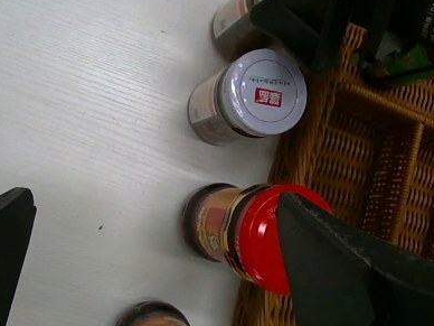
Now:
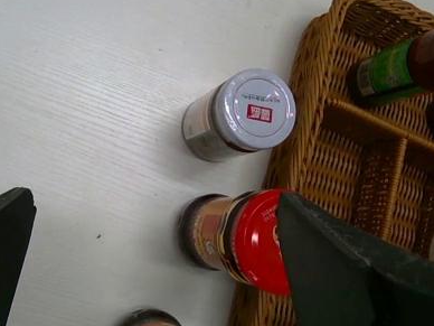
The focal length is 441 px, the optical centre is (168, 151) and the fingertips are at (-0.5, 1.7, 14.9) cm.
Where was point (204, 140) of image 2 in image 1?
[210, 125]
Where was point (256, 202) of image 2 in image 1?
[262, 198]
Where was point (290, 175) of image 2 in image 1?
[299, 163]
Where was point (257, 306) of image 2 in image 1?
[263, 299]
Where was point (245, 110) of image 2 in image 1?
[253, 93]
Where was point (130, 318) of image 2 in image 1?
[133, 311]
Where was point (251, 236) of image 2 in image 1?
[257, 230]
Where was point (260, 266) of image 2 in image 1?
[263, 264]
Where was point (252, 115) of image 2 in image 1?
[260, 100]
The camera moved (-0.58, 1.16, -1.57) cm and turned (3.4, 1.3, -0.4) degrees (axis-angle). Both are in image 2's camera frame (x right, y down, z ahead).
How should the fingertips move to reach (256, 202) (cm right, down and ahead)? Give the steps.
Same point in image 1: (262, 198)
Lens distortion: small
Corrected for the turn = (262, 198) rotated by (-3.4, -1.3, 0.4) degrees = (252, 225)
Shift in y = 225 - 202 = 23 px
Pixels from centre = 225 - 151 = 74 px
Depth = (focal length × move down - pixels from centre × move ahead) / shift = (441 × 1.16 - 74 × (-1.57)) / 23 = (511.56 - (-116.18)) / 23 = 627.74 / 23 = 27.3 cm
Right of the camera = (x - centre x) × depth / focal length = (256 - 168) × 27.3 / 441 = 5.4 cm
Down from the camera = (y - centre y) × depth / focal length = (202 - 151) × 27.3 / 441 = 3.2 cm
From the fingertips = (right, down, depth) - fingertips = (5.4, 3.2, 27.3) - (-0.5, 1.7, 14.9) = (5.9, 1.5, 12.4) cm
Would closing now pinch that exact spot? no
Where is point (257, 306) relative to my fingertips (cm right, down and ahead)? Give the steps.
Same point in image 1: (263, 299)
Lens distortion: small
Corrected for the turn = (263, 299) rotated by (-3.4, -1.3, 0.4) degrees = (253, 329)
Shift in y = 329 - 306 = 23 px
Pixels from centre = 329 - 151 = 178 px
Depth = (focal length × move down - pixels from centre × move ahead) / shift = (441 × 1.16 - 178 × (-1.57)) / 23 = (511.56 - (-279.46)) / 23 = 791.02 / 23 = 34.4 cm
Right of the camera = (x - centre x) × depth / focal length = (257 - 168) × 34.4 / 441 = 6.9 cm
Down from the camera = (y - centre y) × depth / focal length = (306 - 151) × 34.4 / 441 = 12.1 cm
From the fingertips = (right, down, depth) - fingertips = (6.9, 12.1, 34.4) - (-0.5, 1.7, 14.9) = (7.4, 10.4, 19.5) cm
Would closing now pinch that exact spot? no
